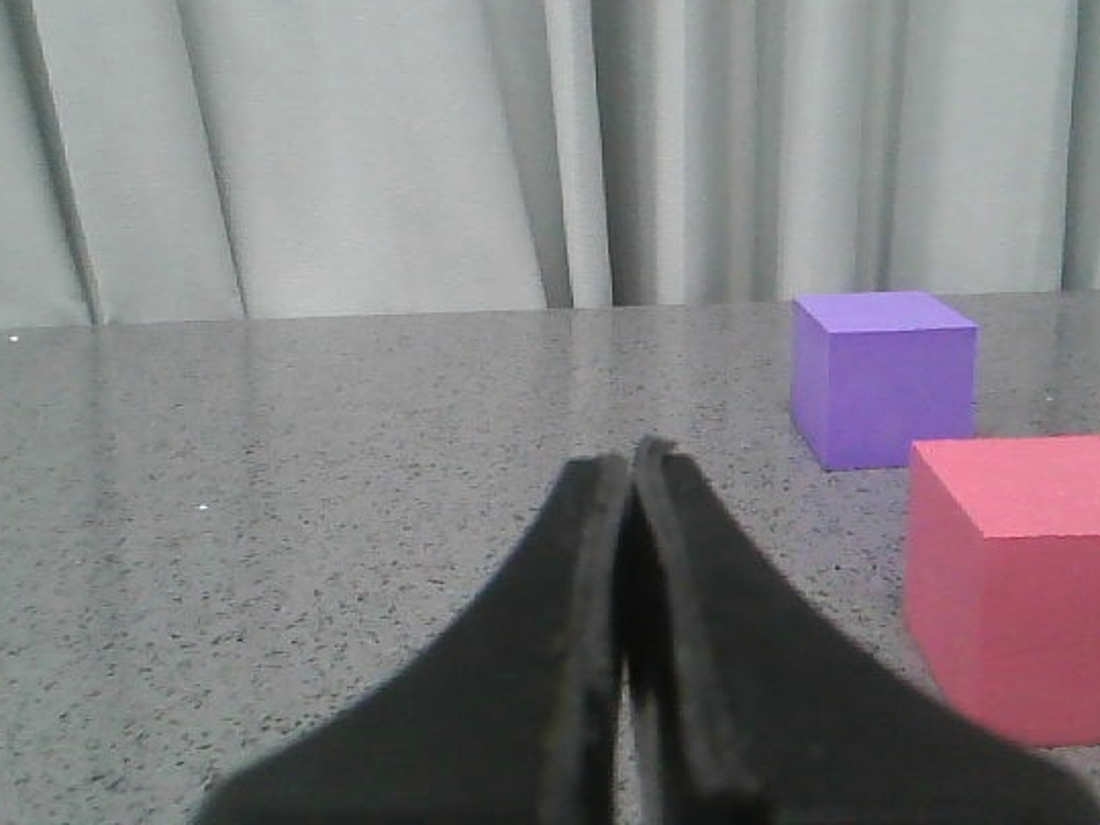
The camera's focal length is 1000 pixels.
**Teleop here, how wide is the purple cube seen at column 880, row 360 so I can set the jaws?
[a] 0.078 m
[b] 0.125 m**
[a]

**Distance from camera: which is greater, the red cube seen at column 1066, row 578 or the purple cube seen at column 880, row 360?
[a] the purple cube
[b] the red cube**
[a]

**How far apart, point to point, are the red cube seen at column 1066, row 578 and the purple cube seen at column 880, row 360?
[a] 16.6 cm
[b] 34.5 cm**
[a]

